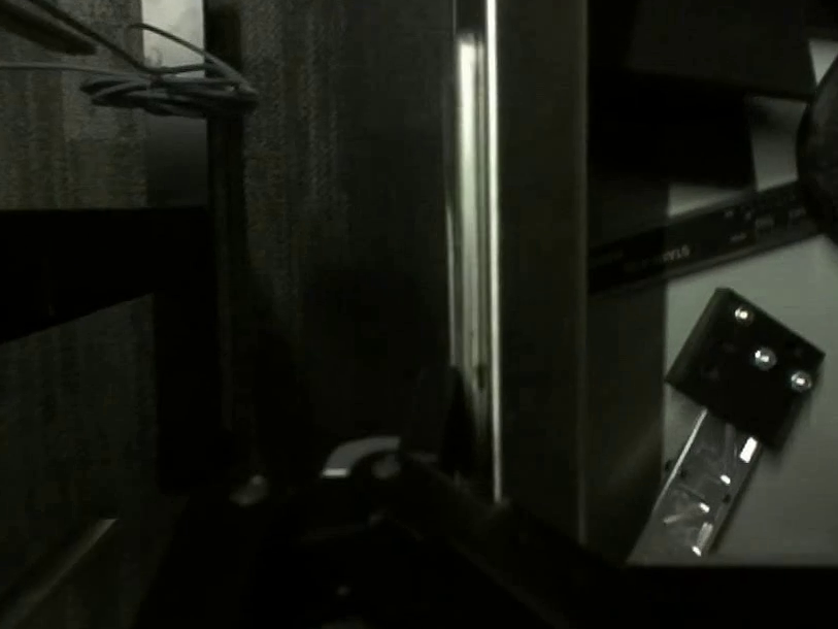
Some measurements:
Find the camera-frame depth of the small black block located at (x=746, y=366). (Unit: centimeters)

20.7

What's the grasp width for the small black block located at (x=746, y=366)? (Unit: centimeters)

3.8

